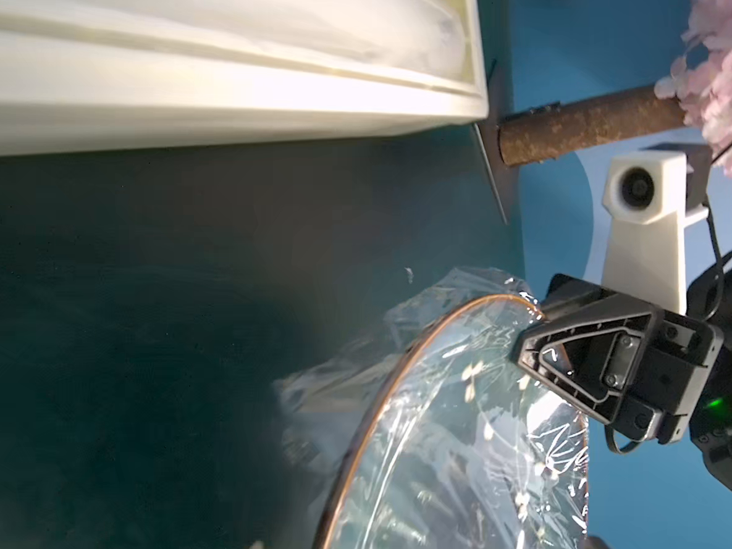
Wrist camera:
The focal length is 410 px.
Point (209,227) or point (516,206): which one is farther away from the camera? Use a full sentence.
Checking point (209,227) against point (516,206), the farther from the camera turns out to be point (516,206).

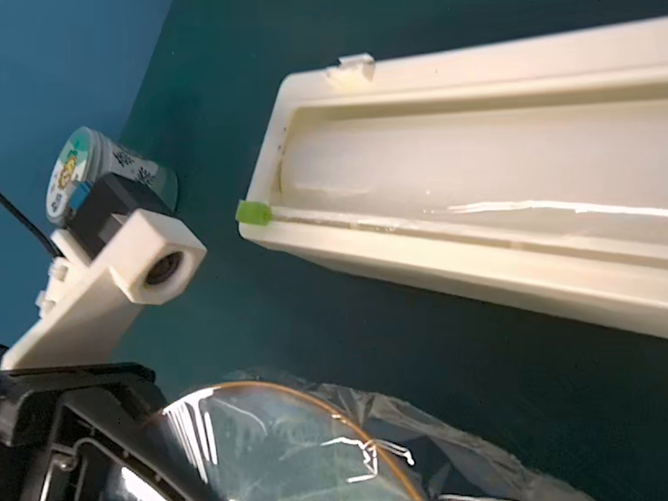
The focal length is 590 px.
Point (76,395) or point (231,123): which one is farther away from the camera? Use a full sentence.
Checking point (76,395) against point (231,123), the farther from the camera turns out to be point (231,123).

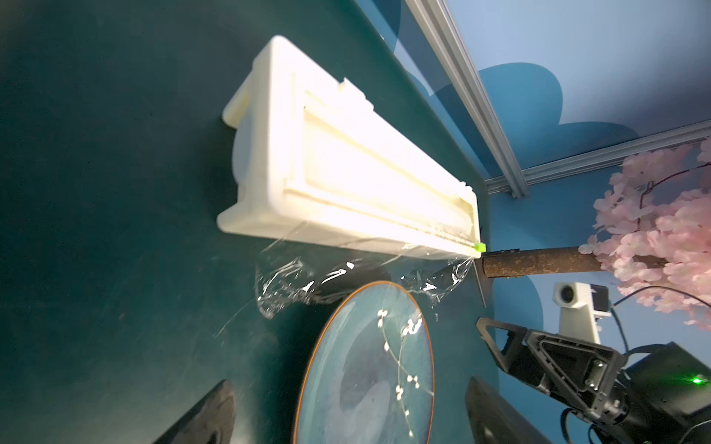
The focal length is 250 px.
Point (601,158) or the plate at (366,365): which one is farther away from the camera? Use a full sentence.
Checking point (601,158) against the plate at (366,365), the farther from the camera turns out to be point (601,158).

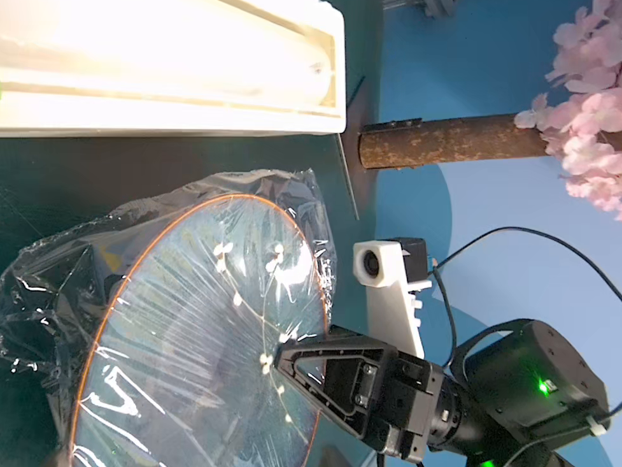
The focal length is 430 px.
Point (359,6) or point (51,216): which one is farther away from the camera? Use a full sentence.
Checking point (359,6) against point (51,216), the farther from the camera turns out to be point (359,6).

